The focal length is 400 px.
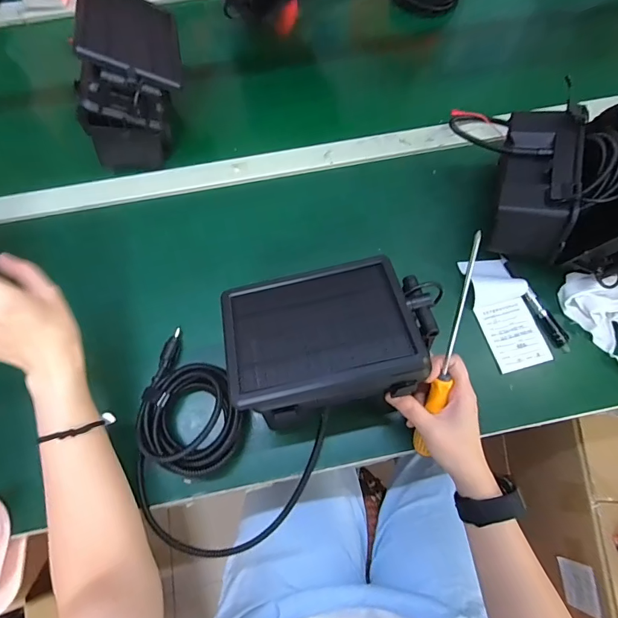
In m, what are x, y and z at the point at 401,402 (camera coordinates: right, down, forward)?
(0.093, 0.094, 0.401)

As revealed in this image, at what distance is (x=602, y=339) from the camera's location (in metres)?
0.478

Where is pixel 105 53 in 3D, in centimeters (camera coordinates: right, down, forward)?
(-22.9, -28.8, 44.9)

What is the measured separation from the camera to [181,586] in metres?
1.013

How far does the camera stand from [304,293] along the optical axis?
14.81 inches

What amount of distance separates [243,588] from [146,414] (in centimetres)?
30.2

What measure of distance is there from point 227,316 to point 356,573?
0.433m

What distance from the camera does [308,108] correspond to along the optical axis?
0.819 meters

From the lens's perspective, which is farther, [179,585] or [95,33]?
[179,585]

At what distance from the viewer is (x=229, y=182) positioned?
1.843 ft

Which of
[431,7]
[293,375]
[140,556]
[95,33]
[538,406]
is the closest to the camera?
[293,375]

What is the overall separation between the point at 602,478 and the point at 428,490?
26.7cm

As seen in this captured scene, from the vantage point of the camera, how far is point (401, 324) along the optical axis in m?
0.342

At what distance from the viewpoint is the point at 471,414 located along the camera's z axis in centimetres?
40.2

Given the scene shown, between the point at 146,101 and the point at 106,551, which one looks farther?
the point at 146,101

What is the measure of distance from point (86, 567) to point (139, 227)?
0.377m

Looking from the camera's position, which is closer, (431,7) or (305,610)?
(305,610)

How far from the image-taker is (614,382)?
0.485 m

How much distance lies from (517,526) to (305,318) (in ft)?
0.962

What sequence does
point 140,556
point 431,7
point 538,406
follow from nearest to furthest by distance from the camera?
point 140,556, point 538,406, point 431,7

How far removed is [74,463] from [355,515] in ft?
1.365

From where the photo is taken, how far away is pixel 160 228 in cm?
53.5

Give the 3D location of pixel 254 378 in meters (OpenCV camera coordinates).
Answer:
(-0.045, 0.057, 0.331)
